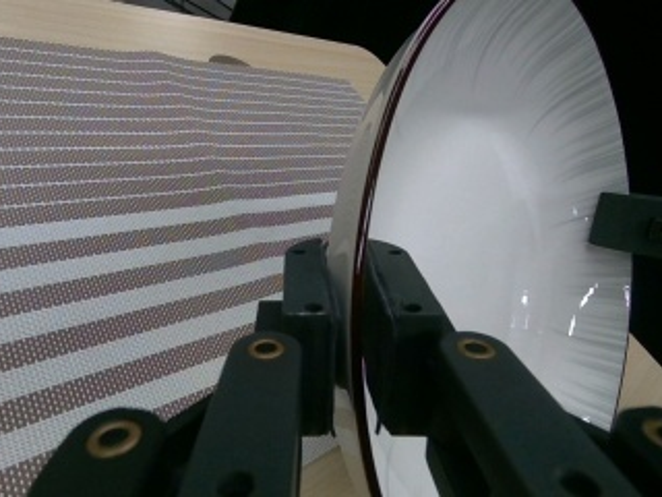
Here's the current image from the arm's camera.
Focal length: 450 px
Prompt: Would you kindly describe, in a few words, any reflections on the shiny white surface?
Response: Small, bright glints of light

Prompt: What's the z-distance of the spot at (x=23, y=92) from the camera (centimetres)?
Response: 25.1

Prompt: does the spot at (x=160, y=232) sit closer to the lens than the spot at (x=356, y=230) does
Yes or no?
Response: no

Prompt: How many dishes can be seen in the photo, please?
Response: There is one dish in the photo.

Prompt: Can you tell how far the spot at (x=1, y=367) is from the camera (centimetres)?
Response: 16.2

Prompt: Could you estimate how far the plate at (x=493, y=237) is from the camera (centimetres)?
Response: 19.0

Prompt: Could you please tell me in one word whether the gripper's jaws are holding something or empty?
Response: Holding

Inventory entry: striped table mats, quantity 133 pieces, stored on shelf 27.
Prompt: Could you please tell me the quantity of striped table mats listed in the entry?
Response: 133 pieces

